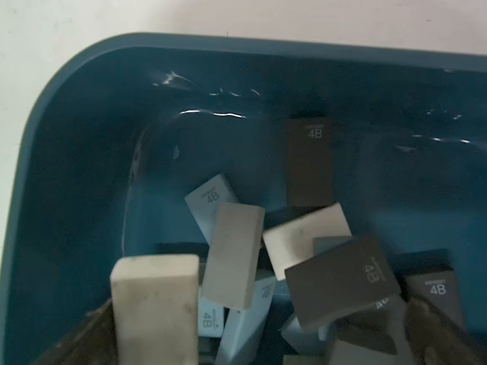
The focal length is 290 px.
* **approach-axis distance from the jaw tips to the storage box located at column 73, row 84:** 5.6 cm
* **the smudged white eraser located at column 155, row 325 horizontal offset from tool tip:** 3.2 cm to the left
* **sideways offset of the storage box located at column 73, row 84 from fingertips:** 8.0 cm to the left
